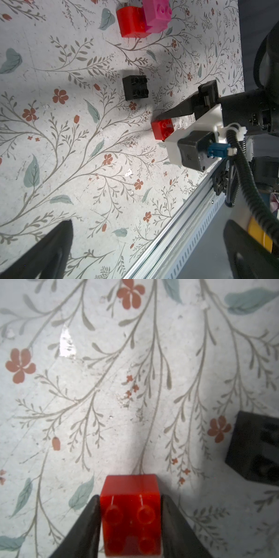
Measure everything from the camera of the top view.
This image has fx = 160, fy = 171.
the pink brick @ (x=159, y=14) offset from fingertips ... right by 1 inch; up by 5 inches; forward by 8 inches
